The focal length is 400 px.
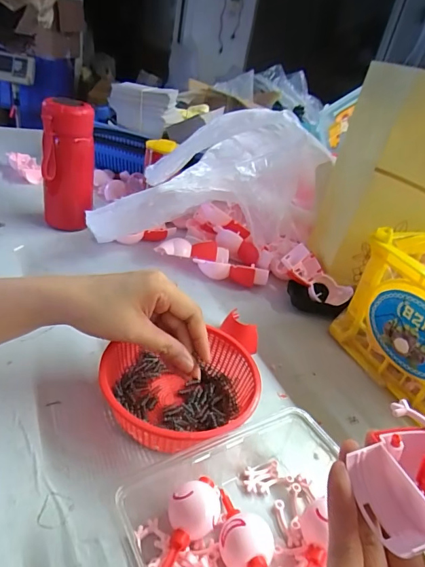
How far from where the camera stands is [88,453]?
31.4 centimetres

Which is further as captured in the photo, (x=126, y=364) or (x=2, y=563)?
(x=126, y=364)

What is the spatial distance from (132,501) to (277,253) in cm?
37.7

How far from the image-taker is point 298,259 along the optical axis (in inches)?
21.80

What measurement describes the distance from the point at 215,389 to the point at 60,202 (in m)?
0.459

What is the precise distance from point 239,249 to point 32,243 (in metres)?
0.300

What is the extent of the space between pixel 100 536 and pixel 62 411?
0.363ft

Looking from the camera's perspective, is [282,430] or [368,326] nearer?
[282,430]

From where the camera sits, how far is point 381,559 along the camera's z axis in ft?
0.591

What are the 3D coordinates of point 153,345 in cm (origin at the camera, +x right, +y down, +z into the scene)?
(-4.9, 5.2, 32.8)

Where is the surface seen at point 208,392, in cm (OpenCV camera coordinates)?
(-0.4, 10.2, 37.4)

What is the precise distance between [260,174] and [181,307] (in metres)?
0.241

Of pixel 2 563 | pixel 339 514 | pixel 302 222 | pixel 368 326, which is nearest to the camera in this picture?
pixel 339 514

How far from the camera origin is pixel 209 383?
38.4 centimetres

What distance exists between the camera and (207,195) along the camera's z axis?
50.5 cm

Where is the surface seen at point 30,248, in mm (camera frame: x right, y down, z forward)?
(-258, -49, 562)

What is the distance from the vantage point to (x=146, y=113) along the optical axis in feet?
2.640

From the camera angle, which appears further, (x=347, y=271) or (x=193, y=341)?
(x=347, y=271)

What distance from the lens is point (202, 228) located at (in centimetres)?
63.6

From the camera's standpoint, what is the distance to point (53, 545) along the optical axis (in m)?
0.255

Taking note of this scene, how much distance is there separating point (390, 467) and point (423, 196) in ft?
1.317

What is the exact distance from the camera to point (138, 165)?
2.680 feet

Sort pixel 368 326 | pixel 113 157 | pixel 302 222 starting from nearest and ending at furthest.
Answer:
pixel 368 326 → pixel 302 222 → pixel 113 157
